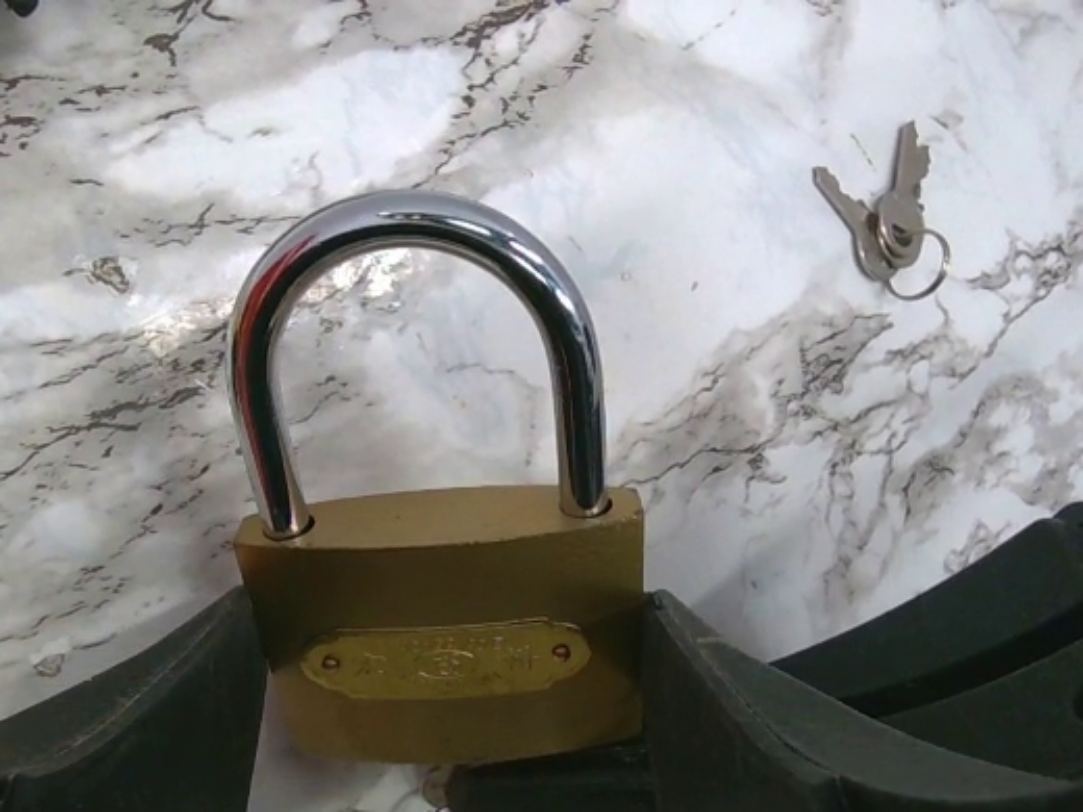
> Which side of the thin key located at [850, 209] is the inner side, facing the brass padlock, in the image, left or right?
left
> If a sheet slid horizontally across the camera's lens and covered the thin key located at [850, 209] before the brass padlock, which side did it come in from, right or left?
right
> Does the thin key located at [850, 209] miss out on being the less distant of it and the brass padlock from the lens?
yes
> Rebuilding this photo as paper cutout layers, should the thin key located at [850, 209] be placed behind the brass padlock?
yes
